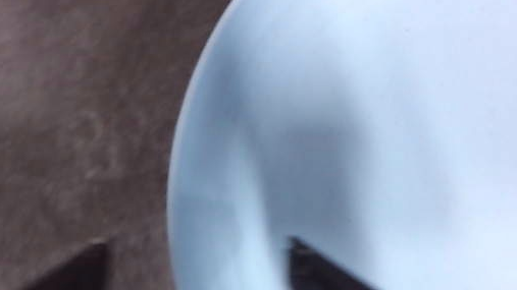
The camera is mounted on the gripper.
Prompt: Self-check: in my camera frame, up or down to aim at the plate @ (353, 119)?
Response: up

Prompt: The plate @ (353, 119): still ahead of the fingertips after they advance 10 millimetres in the direction they face?
Response: yes

Prompt: left/right distance from the fingertips to the plate @ (353, 119)
I need it in mm. Leave out the unit. Positive means left.
Response: -52

